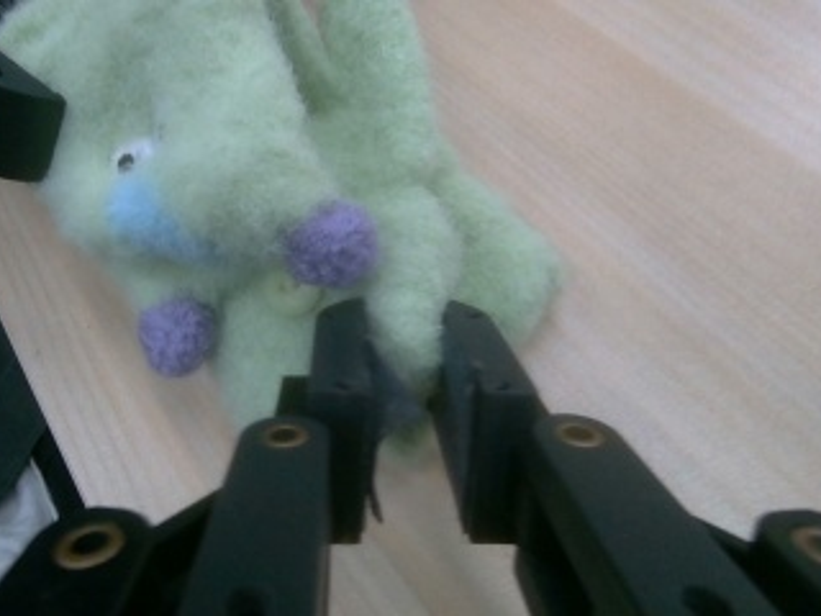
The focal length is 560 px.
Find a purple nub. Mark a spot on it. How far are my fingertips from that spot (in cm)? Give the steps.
Where the fingertips would meet: at (389, 340), depth ≈ 11.2 cm
Purple nub: at (332, 239), depth ≈ 8.5 cm
Forward = object depth - fingertip depth = 8.5 - 11.2 = -2.7 cm
Right of the fingertips ≈ -1.1 cm
Down from the fingertips ≈ -1.7 cm
Total distance = sqrt(forward^2 + right^2 + down^2) = sqrt((-2.7)^2 + (-1.1)^2 + (-1.7)^2) = 3.4 cm
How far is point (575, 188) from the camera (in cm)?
14.5
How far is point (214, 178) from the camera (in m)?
0.102
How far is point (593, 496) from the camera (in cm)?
5.7
